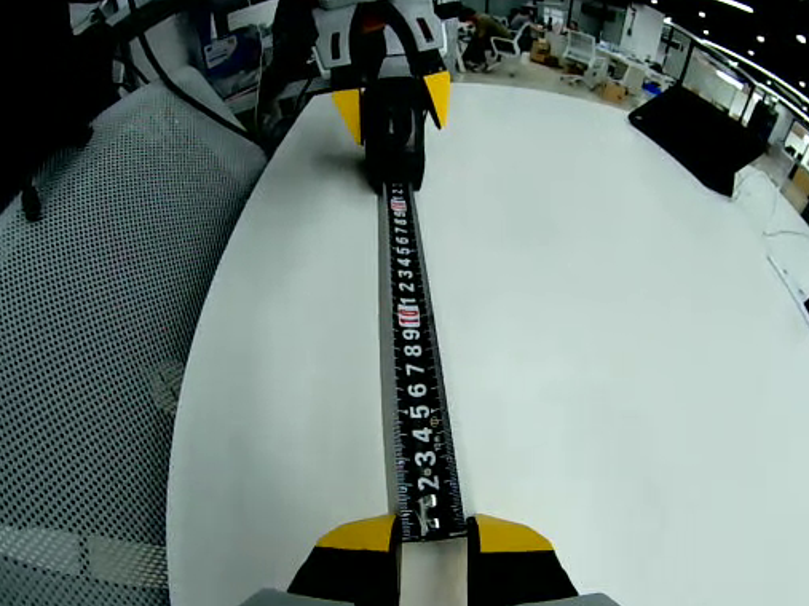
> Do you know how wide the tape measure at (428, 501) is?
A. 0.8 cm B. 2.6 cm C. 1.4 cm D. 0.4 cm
B
